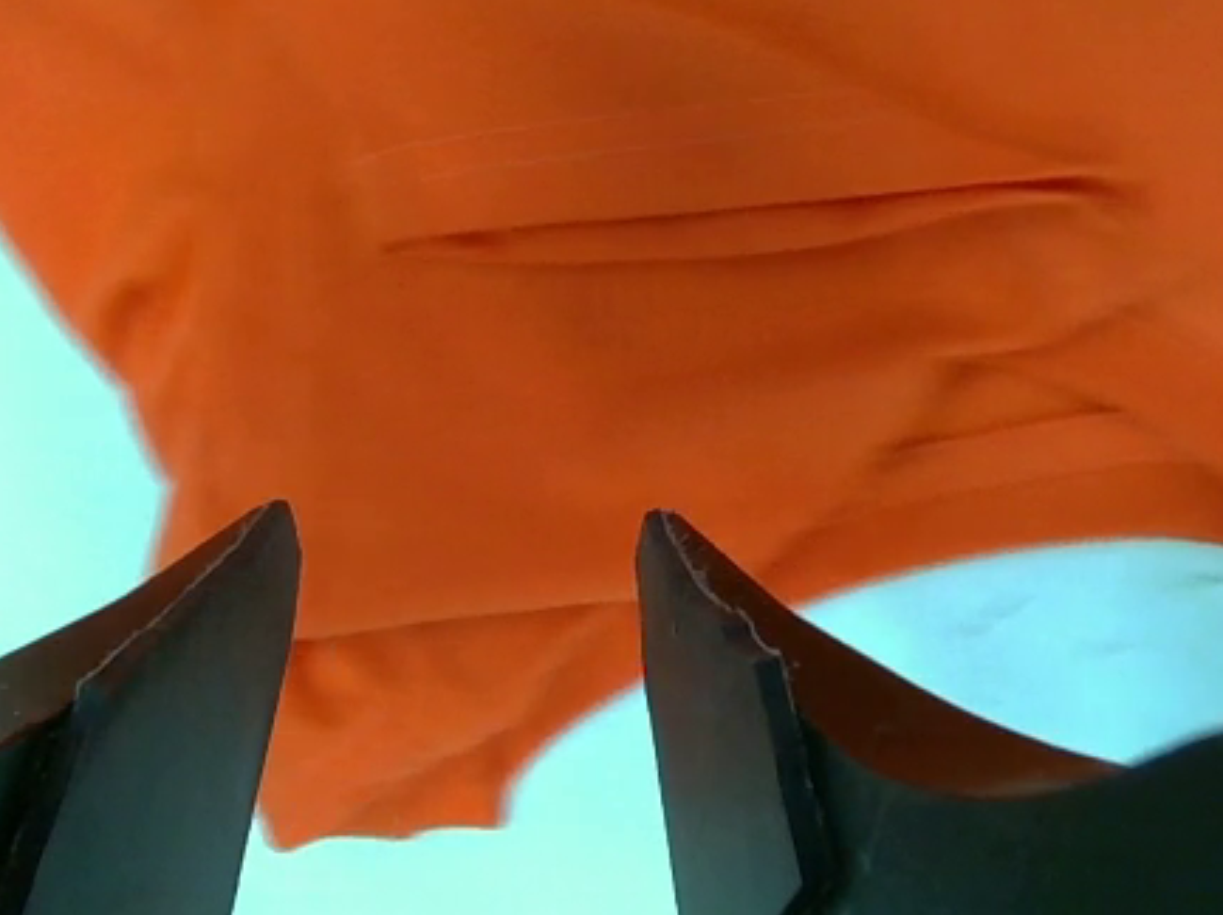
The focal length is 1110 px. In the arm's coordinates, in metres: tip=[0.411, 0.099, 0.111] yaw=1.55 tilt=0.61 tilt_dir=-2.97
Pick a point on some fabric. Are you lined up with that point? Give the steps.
Fabric: at (854, 142)
Spot straight below the gripper: (534, 377)
Error right in the image: about 0.059 m
Error up in the image: about 0.048 m
Image right, in the arm's axes = (cos(yaw), sin(yaw)) = (cos(1.55), sin(1.55)) = (0.021, 1.000)
Image up, in the arm's axes = (-sin(yaw), cos(yaw)) = (-1.000, 0.021)
Move = error right * image right + error up * image up = 0.059 * (0.021, 1.000) + 0.048 * (-1.000, 0.021) = (-0.047, 0.060) m
Goal = tip + move = (0.411, 0.099) + (-0.047, 0.060) = (0.364, 0.159) m
Distance to move = sqrt((-0.047)^2 + 0.060^2) = 0.076 m
Lined up (within 0.02 m)? 0.076 >= 0.02, so no
